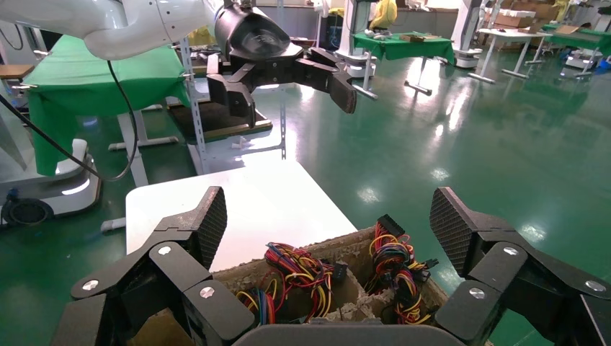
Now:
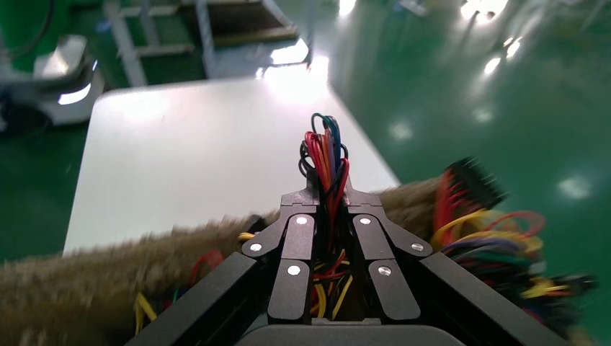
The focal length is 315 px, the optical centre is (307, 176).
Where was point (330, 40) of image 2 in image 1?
[296, 123]
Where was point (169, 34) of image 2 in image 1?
[155, 128]
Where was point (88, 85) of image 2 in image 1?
[88, 179]
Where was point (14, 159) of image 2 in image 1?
[12, 253]
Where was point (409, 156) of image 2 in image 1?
[376, 216]
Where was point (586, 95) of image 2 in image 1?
[512, 153]
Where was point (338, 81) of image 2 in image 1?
[306, 157]
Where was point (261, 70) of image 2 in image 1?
[243, 155]
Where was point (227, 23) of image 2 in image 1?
[212, 119]
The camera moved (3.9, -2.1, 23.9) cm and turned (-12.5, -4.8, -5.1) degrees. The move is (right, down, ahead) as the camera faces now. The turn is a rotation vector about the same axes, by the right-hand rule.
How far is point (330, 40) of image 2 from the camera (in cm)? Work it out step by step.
In image 1: (296, 123)
Lens distortion: small
Without the rotation = (296, 123) rotated by (12.5, 4.8, 5.1) degrees = (331, 49)
Parallax in y = 49 - 40 = 9 px, too small to triangulate
Estimated depth ≈ 262.2 cm
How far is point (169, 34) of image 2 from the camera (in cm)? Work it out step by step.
In image 1: (155, 128)
Lens distortion: small
Without the rotation = (155, 128) rotated by (12.5, 4.8, 5.1) degrees = (186, 44)
Parallax in x = 186 - 169 = 17 px
Pixels from centre = 186 - 307 = -121 px
Depth = (focal length × move right - pixels from centre × move ahead) / parallax = (315 × 3.9 - (-121) × 23.9) / 17 = (1228.5 - (-2891.9)) / 17 = 4120.4 / 17 = 242.4 cm
